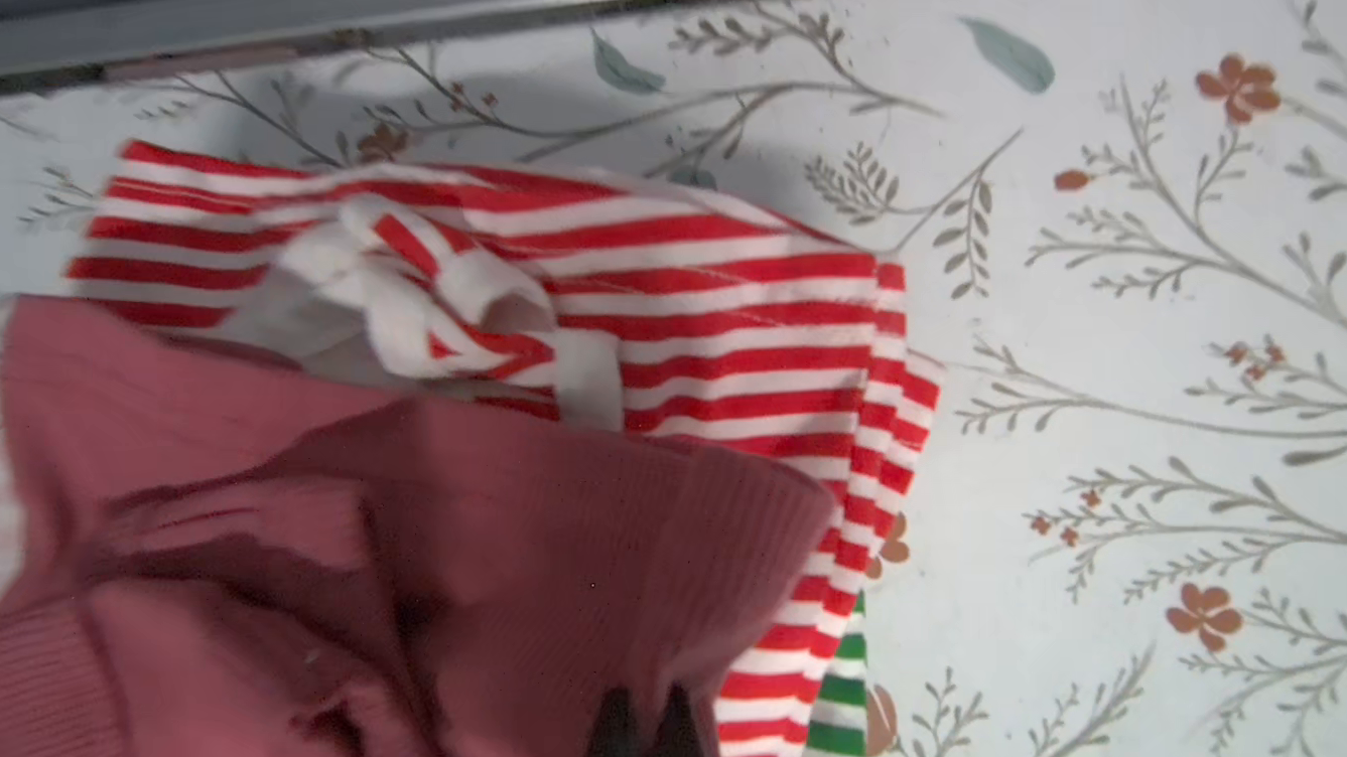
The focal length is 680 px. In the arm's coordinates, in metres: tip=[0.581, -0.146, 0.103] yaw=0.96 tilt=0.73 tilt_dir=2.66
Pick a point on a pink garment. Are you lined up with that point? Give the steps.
Pink garment: at (303, 572)
Going straight down, the gripper lands at: (677, 639)
Error right in the picture ≈ -0.061 m
Error up in the picture ≈ 0.018 m
Picture right, in the arm's axes = (cos(yaw), sin(yaw)) = (cos(0.96), sin(0.96)) = (0.574, 0.819)
Picture up, in the arm's axes = (-sin(yaw), cos(yaw)) = (-0.819, 0.574)
Move = error right × picture right + error up × picture up = -0.061 × (0.574, 0.819) + 0.018 × (-0.819, 0.574) = (-0.050, -0.040) m
New position = tip + move = (0.581, -0.146) + (-0.050, -0.040) = (0.531, -0.186) m
Distance to move = √((-0.050)² + (-0.040)²) = 0.064 m
Lined up (within 0.02 m)? 0.064 ≥ 0.02, so no
